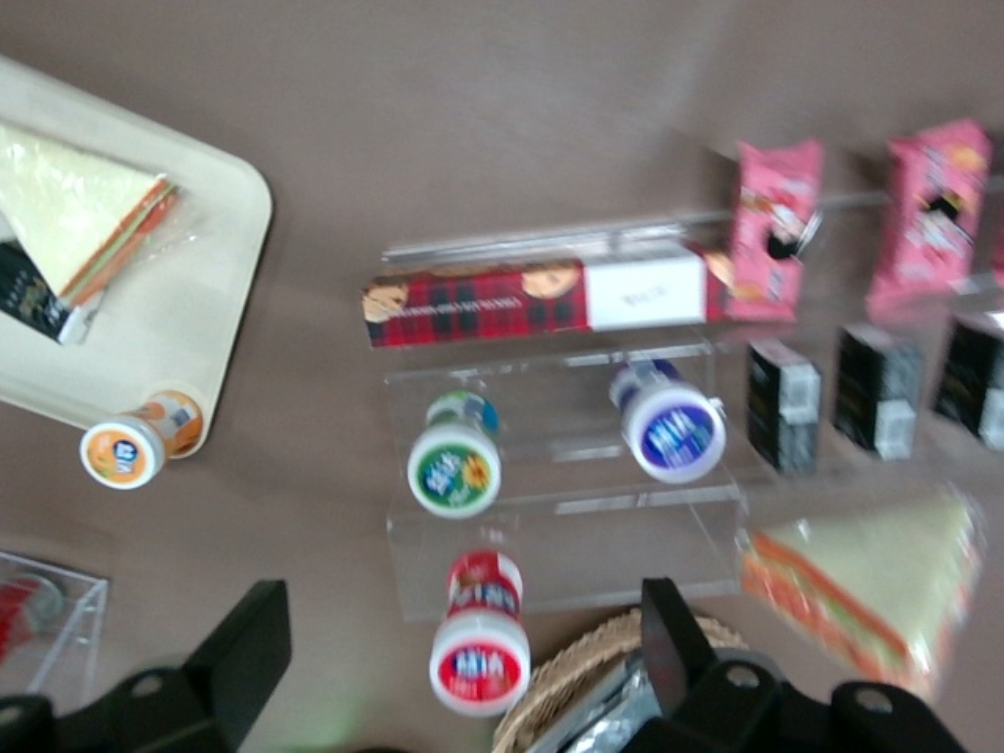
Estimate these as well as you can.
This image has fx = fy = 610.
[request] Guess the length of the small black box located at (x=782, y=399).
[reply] 0.081 metres
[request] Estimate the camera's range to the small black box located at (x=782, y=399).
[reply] 0.374 metres
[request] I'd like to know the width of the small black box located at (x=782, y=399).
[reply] 0.048 metres
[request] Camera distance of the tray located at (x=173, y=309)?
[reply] 0.500 metres
